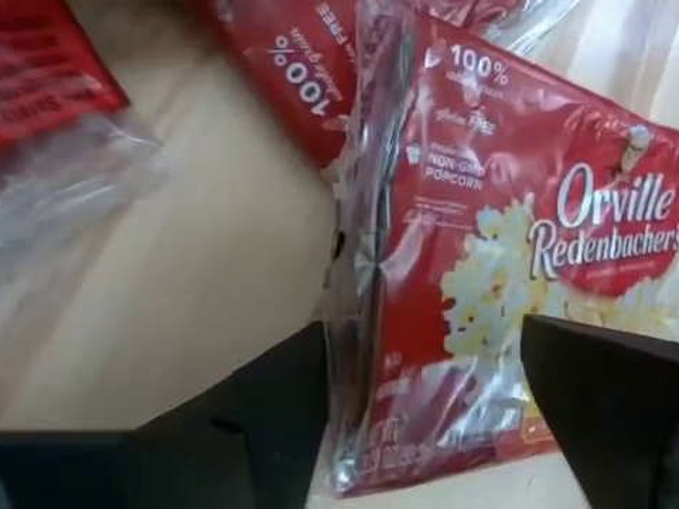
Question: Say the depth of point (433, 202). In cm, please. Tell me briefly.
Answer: Point (433, 202) lies at roughly 9.8 centimeters from the camera.

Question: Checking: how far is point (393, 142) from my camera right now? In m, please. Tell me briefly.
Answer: The camera is separated from point (393, 142) by 0.093 meters.

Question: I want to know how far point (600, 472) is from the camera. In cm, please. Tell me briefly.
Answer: Looking through the camera, point (600, 472) is about 6.7 centimeters away.

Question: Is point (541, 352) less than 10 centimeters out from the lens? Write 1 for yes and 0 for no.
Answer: 1

